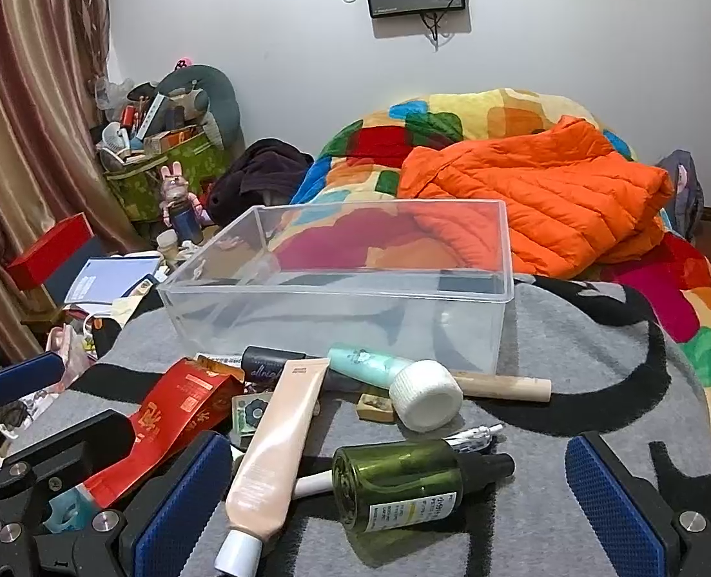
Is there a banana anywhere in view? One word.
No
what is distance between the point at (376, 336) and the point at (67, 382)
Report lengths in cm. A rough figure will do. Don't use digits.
Seventy-two centimetres.
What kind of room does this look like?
It looks like a cluttered bedroom or living space in a home.
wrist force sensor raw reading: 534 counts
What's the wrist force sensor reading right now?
The wrist force sensor reads 534 counts.
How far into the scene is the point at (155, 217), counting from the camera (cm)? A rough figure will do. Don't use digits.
One hundred eighty-four centimetres.
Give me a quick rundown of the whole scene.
A clear, open plastic bin sits on patterned fabric with a loose pile of tubes, a bottle and other small items in front of it. Behind it there's a bright orange quilted item on a multicolored cover, with clutter and a curtain off to the left. Blue-padded gripper jaws show at the lower edges.
